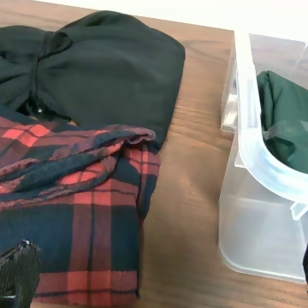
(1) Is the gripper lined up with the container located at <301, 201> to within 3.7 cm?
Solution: No.
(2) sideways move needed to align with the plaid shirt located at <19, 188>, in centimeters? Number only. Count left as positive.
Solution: 11.0
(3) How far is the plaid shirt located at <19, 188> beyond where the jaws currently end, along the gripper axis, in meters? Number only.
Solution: 0.104
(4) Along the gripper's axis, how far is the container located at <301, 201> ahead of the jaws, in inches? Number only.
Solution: 0.8
